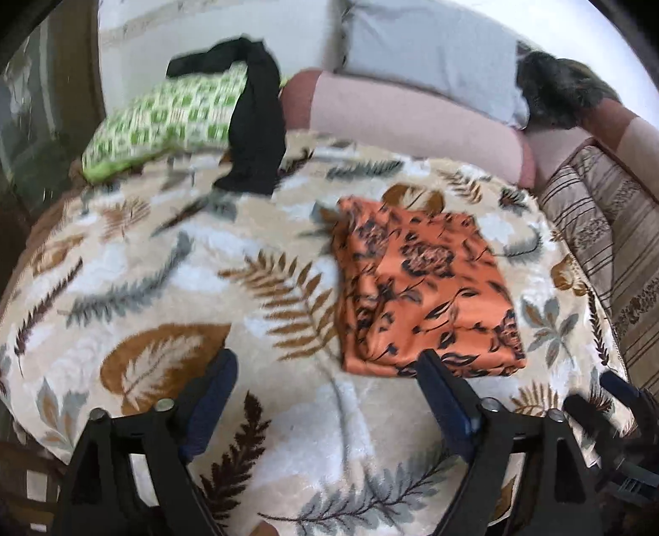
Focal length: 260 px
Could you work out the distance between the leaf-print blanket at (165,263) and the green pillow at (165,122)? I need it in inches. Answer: The distance is about 13.8 inches.
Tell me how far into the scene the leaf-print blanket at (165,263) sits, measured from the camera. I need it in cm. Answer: Roughly 28.9 centimeters.
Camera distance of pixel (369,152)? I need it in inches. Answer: About 22.4 inches from the camera.
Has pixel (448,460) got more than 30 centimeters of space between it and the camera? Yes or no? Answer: no
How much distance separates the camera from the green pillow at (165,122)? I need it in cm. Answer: 40.1 centimeters from the camera.
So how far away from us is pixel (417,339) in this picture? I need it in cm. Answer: 23.3 centimeters, roughly.
